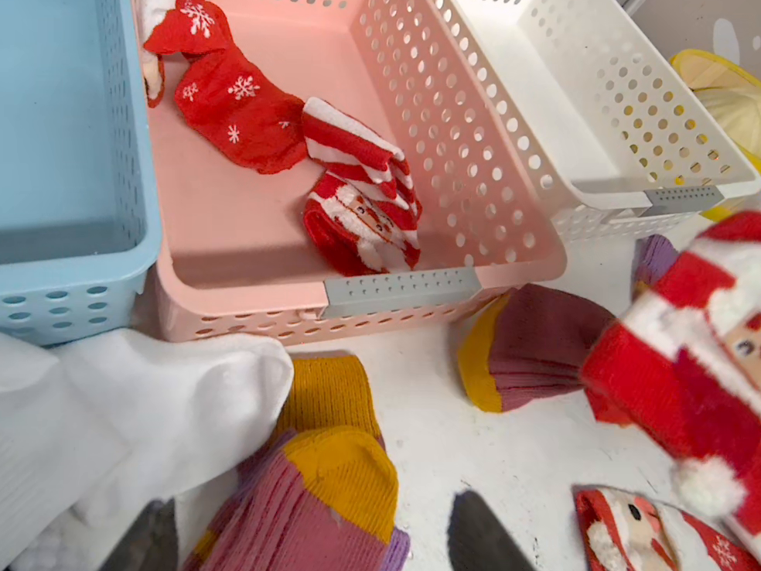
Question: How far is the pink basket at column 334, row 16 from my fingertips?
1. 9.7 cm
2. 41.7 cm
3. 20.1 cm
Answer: 2

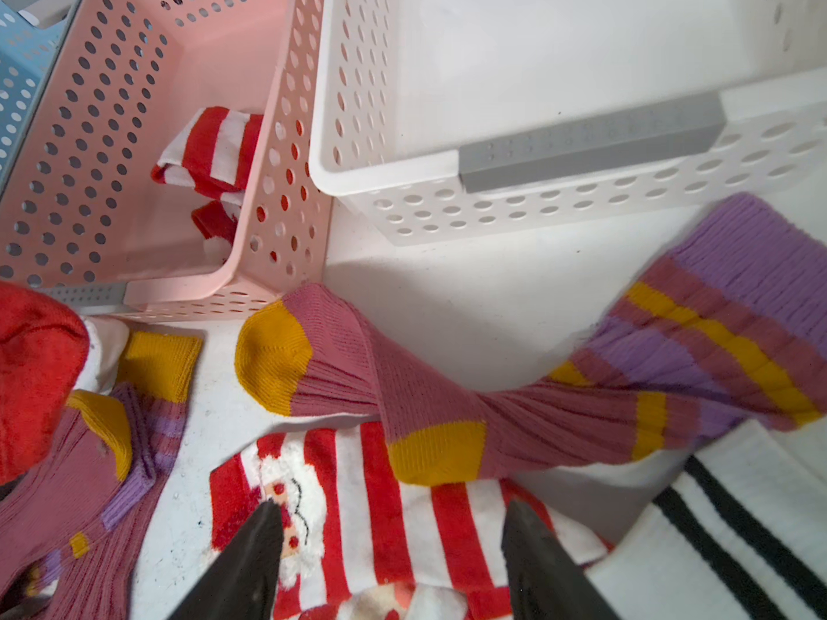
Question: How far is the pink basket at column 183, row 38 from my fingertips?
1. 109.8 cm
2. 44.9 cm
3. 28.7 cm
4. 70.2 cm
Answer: 2

